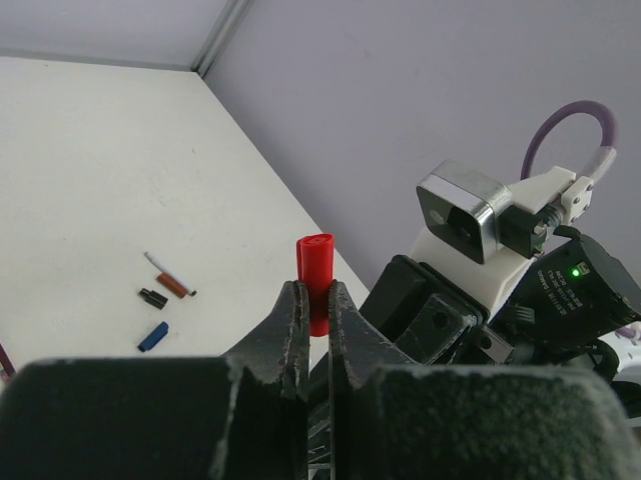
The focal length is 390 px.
[request] Roughly how far is the spot at [248, 128] from the spot at [156, 59] in the actual scene?
[reply] 22 cm
[request] Check whether the distance from the camera to the spot at [248, 128] is below 180 cm.
[reply] Yep
[request] Guess how far the spot at [143, 214] is from the lens.
[reply] 55 cm
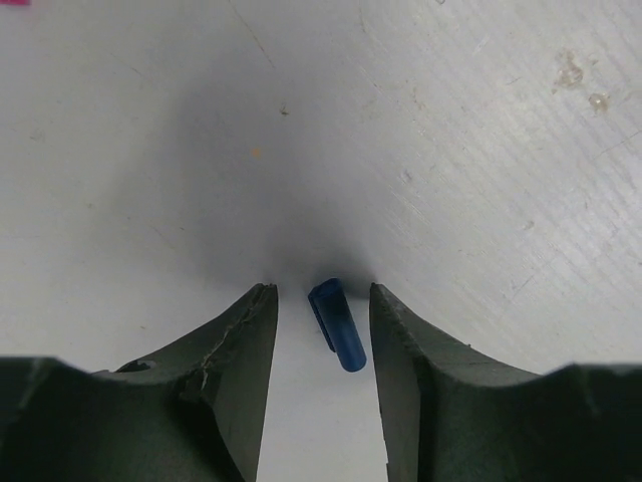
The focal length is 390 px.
[request] Roughly how far is the spot at [283, 55] from the spot at [2, 339] in the actual scene?
[reply] 18 cm
[request] Check whether the distance from the camera to the spot at [547, 61] is below 6 cm.
[reply] Nope
[request] Guess how far the spot at [403, 81] is from the lens.
[reply] 11 cm
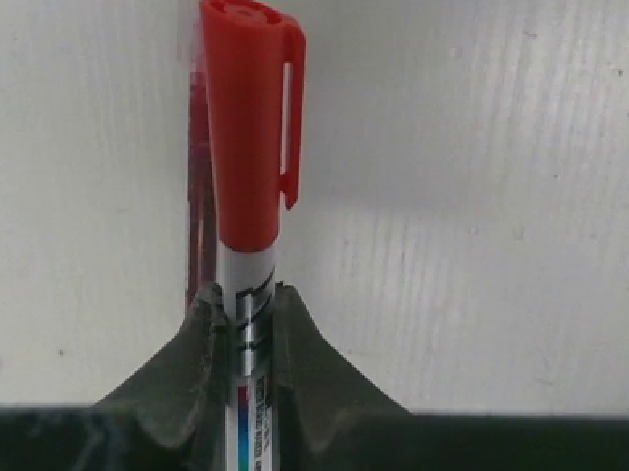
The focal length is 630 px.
[request] Roughly how far is the spot at [98, 240] from the spot at [82, 156] in the actual scene?
[reply] 3 cm
[request] Check whether the distance from the camera to the spot at [464, 110] is below 40 cm.
[reply] Yep
[request] Guess how far the spot at [82, 156] is from the lens.
[reply] 19 cm
